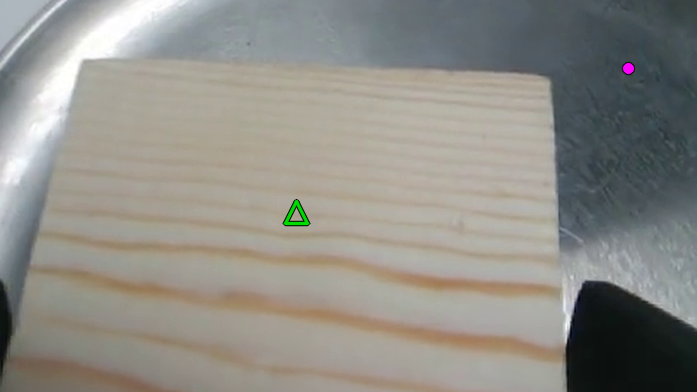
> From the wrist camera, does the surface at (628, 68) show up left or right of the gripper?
right
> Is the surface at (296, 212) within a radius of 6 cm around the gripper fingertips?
yes
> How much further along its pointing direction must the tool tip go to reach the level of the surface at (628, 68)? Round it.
10 cm
